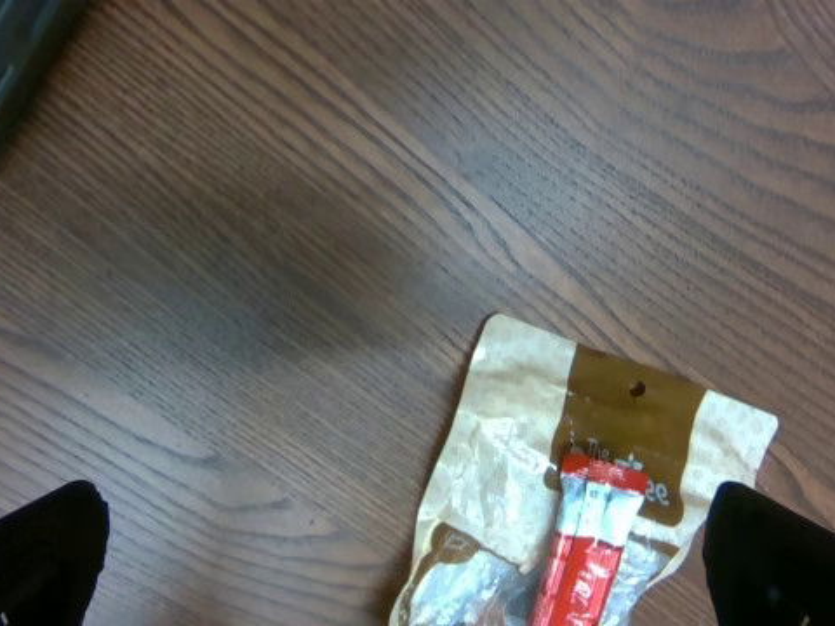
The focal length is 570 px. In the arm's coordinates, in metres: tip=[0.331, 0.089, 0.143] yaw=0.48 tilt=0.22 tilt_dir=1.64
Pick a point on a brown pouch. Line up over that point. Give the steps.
Brown pouch: pixel (559, 397)
Going straight down, the gripper lands at: (363, 306)
Offset right in the picture ≈ 0.086 m
Offset up in the picture ≈ -0.040 m
Picture right, in the arm's axes = (cos(yaw), sin(yaw)) = (cos(0.48), sin(0.48)) = (0.887, 0.462)
Picture up, in the arm's axes = (-sin(yaw), cos(yaw)) = (-0.462, 0.887)
Move = offset right · picture right + offset up · picture up = 0.086 · (0.887, 0.462) + (-0.040) · (-0.462, 0.887) = (0.095, 0.004) m
Goal = tip + move = (0.331, 0.089) + (0.095, 0.004) = (0.426, 0.093) m
Length of the move = √(0.095² + 0.004²) = 0.095 m
Lined up before the move (within 0.02 m)? 0.095 ≥ 0.02, so no
